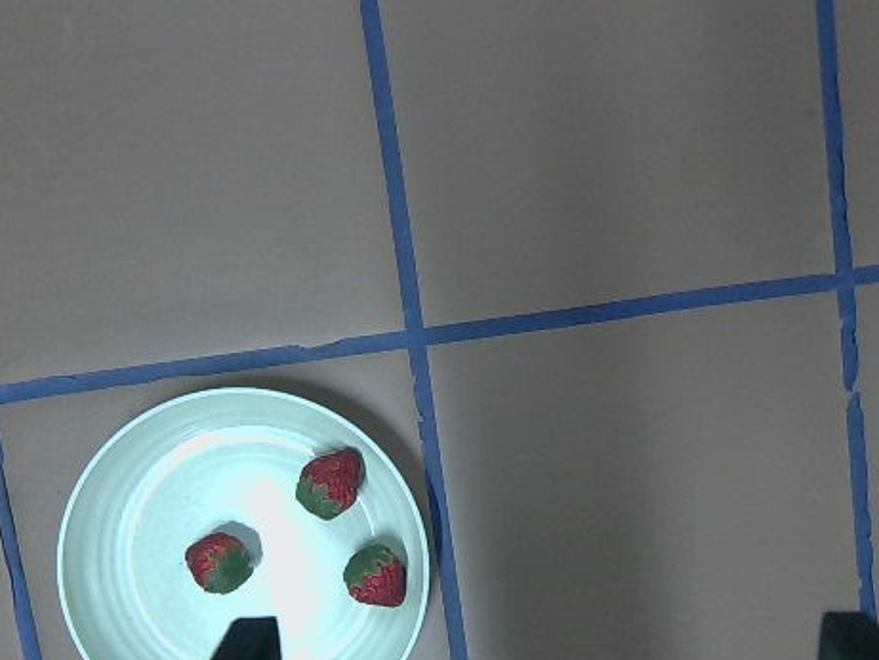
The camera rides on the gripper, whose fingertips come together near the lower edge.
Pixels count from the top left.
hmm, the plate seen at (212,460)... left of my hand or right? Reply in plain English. Left.
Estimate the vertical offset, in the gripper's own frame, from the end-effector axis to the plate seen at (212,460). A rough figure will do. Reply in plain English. It's 48 mm down.
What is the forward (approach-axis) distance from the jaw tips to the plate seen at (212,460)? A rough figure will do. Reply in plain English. Something like 317 mm.
